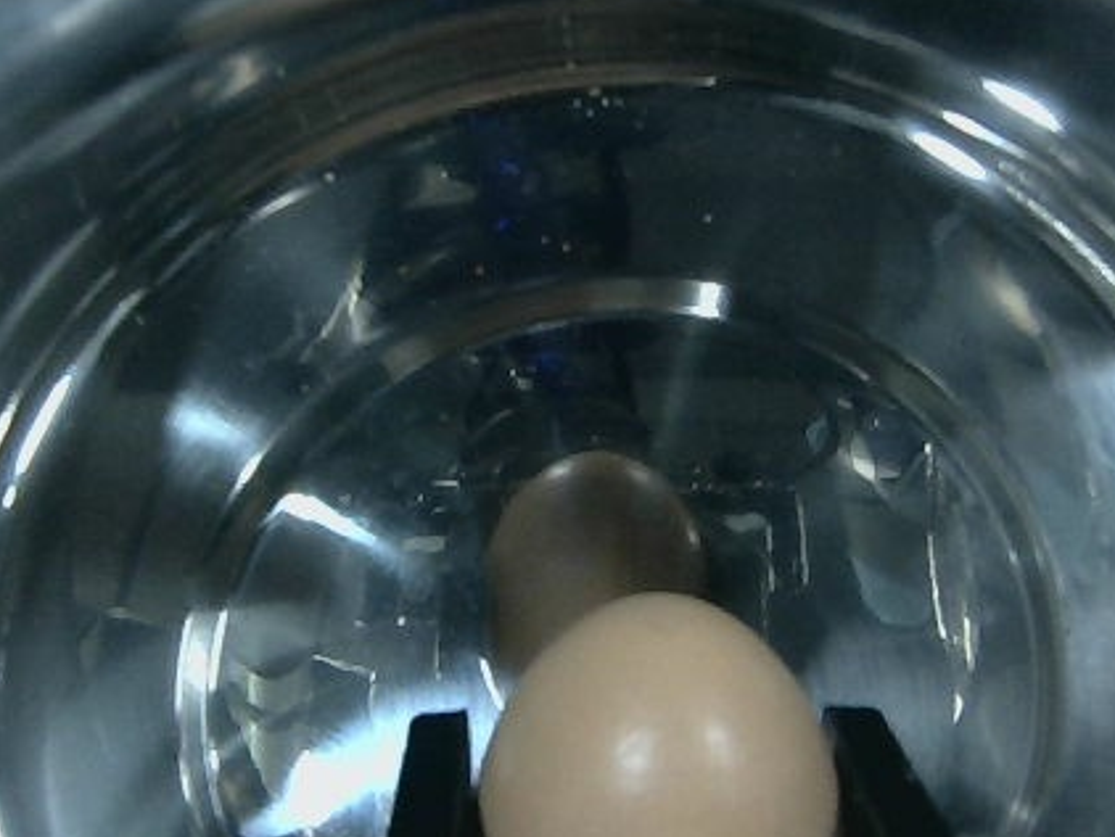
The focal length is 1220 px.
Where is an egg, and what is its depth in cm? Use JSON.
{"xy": [656, 793], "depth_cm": 12.7}
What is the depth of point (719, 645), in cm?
14.0
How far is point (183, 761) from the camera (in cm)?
17.9
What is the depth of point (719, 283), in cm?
17.2
